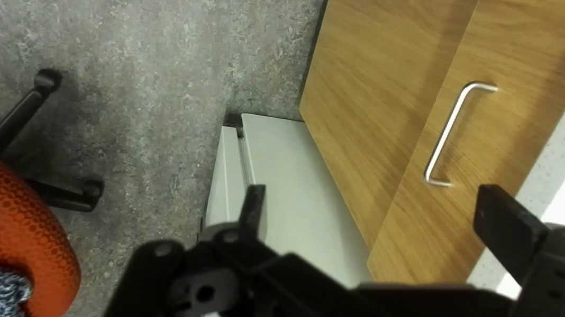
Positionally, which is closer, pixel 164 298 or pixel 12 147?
pixel 164 298

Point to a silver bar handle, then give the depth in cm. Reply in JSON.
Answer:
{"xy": [446, 132], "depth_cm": 36.6}

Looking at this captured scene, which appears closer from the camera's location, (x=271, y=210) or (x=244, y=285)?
(x=244, y=285)

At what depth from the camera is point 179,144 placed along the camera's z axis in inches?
46.71

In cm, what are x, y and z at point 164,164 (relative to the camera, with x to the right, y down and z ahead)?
(-36.5, 1.7, 121.1)

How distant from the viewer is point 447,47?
43.7 cm

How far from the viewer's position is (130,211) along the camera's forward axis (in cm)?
127.7

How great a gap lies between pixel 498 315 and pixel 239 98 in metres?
1.090

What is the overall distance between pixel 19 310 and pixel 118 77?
0.611m

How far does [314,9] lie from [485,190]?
99.4 cm

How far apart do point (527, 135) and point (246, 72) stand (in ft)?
2.901

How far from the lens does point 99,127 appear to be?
1.132 m

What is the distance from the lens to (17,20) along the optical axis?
97.9cm

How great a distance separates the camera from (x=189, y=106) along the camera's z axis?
1.132 meters

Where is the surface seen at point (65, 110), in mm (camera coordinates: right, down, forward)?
(-605, -134, 1098)

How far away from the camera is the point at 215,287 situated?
0.116m

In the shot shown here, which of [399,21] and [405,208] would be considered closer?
[405,208]

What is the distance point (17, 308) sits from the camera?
702 mm
